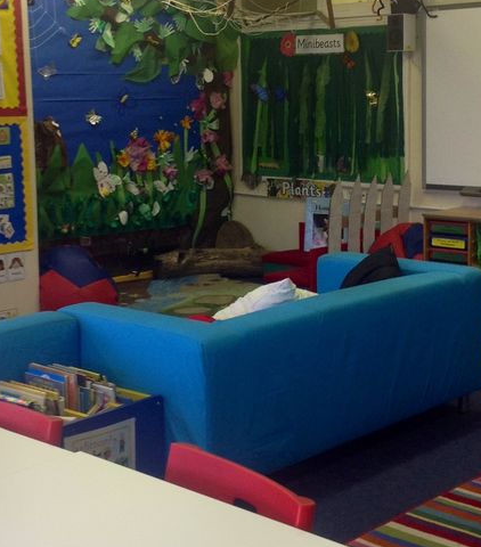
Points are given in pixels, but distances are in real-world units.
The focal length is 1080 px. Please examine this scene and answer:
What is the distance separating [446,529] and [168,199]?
5.07m

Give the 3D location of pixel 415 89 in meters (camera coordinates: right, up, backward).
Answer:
(1.29, 1.35, -7.93)

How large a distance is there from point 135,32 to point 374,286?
13.1 feet

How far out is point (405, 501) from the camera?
4131 mm

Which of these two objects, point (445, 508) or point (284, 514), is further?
point (445, 508)

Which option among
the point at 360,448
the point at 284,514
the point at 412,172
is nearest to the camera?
the point at 284,514

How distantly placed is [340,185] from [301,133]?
41.0 inches

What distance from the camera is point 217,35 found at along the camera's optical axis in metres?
8.56

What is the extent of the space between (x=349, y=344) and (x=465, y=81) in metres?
3.81

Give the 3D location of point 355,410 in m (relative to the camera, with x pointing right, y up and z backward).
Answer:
(0.48, -0.57, -4.45)

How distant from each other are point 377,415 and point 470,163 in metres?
3.53

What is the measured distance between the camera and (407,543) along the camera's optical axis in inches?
147

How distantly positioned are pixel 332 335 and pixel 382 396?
18.6 inches

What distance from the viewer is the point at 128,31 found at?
25.9 feet

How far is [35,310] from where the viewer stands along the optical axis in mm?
6558

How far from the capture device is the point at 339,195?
7.56 m

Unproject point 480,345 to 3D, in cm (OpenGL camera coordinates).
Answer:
(115, -35, -513)

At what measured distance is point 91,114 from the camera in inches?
309

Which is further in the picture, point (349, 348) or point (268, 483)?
point (349, 348)

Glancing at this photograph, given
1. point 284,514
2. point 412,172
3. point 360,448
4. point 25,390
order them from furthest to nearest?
1. point 412,172
2. point 360,448
3. point 25,390
4. point 284,514

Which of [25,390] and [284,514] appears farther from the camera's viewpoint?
[25,390]

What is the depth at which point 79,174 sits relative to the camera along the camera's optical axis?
779cm

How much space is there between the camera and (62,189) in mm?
7682
